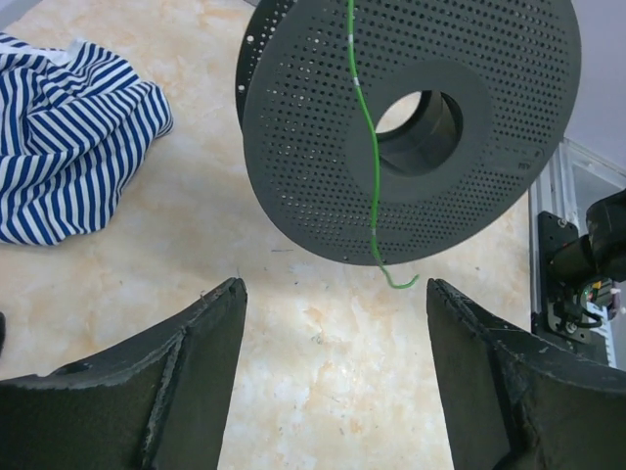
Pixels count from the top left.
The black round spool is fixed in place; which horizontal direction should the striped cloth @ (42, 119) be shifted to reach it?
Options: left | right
right
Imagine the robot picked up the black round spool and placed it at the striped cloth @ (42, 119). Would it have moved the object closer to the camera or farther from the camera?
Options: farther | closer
farther
